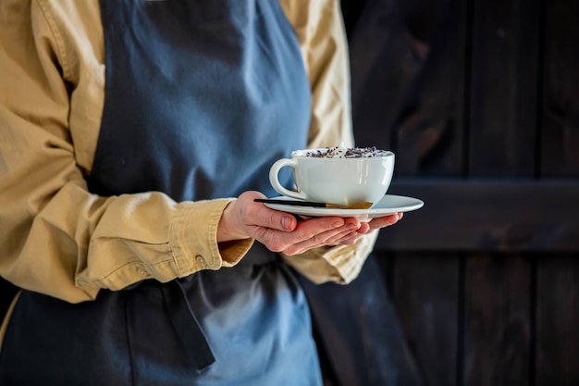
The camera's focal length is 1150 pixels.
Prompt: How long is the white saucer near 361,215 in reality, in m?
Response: Probably 0.152 m.

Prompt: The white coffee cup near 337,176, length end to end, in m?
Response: close to 0.119 m

